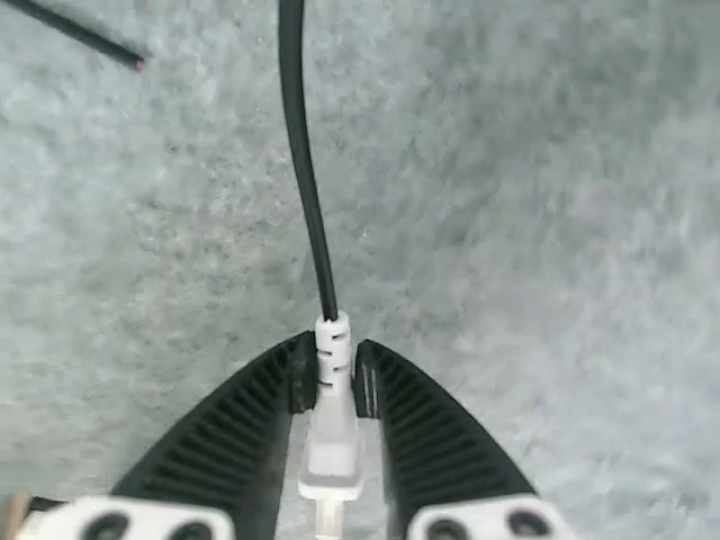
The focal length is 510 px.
measured depth of point <425, 293>: 7.4 inches
measured depth of the white plug near <329, 451>: 5.0 inches
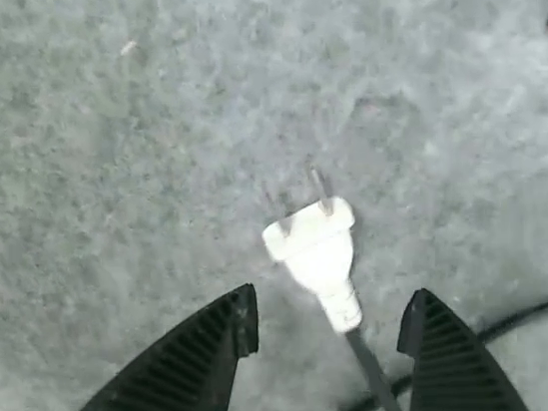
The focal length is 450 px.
measured depth of the white two-prong plug near <313, 245>: 5.4 inches
measured depth of point <362, 89>: 4.6 inches
